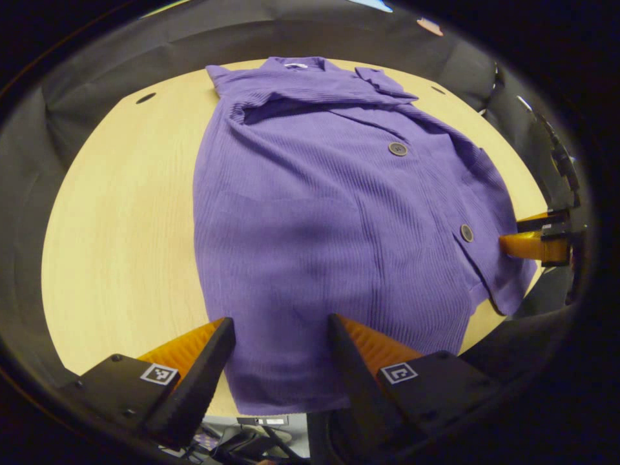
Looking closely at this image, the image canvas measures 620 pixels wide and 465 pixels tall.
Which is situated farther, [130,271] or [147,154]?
[147,154]

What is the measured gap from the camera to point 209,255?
0.149 meters

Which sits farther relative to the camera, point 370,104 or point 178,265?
point 370,104

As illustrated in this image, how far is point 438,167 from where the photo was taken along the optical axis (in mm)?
218

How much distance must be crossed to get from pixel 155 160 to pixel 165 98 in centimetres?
26.5

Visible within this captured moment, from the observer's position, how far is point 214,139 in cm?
18.4

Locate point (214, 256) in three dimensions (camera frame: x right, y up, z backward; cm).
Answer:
(-7.5, -2.1, -14.9)

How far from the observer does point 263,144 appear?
0.189 meters

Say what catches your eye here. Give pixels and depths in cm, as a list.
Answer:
- purple ribbed cardigan (320, 214): 17.4 cm
- yellow wooden table (126, 214): 15.9 cm

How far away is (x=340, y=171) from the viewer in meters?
0.193

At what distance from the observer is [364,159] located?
0.203 metres

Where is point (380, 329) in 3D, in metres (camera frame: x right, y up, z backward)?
(0.060, -0.087, -0.144)

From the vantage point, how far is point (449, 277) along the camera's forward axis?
16.3cm

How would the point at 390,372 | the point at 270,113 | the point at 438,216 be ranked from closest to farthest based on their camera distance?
the point at 390,372
the point at 438,216
the point at 270,113

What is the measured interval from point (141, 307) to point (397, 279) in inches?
8.98

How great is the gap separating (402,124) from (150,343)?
1.398 ft

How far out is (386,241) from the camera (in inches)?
6.73

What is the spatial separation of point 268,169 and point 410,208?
0.465 ft
